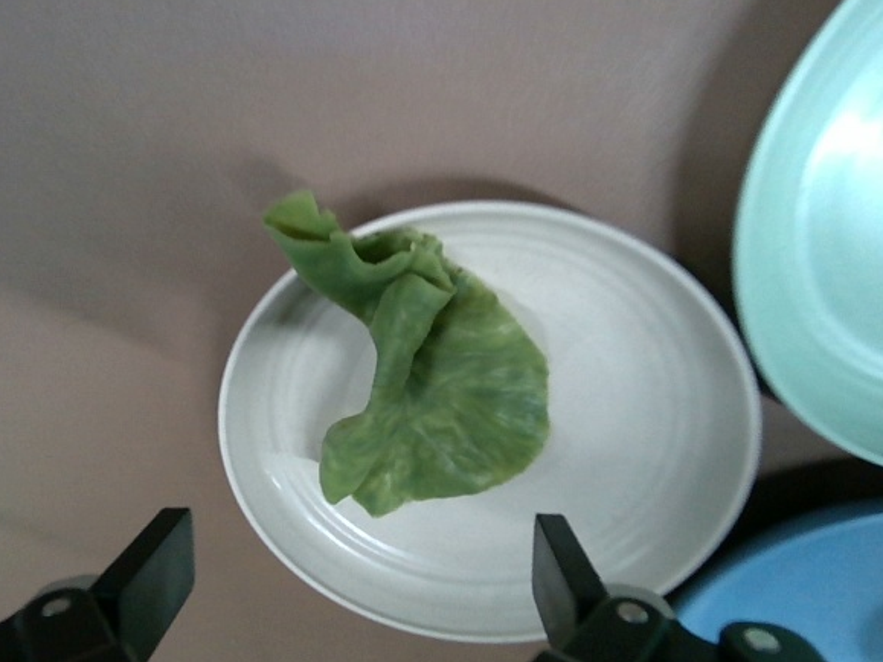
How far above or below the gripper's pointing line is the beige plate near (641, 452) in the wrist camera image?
Up by 0.4 centimeters
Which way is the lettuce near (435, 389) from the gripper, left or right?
Right
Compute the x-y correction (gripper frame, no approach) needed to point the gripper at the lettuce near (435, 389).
Right by 2.3 centimeters, up by 3.1 centimeters
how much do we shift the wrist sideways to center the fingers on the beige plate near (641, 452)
Right by 10.4 centimeters
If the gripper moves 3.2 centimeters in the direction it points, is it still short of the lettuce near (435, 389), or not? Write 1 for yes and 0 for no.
1
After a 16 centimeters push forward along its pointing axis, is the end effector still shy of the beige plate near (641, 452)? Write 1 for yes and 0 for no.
0
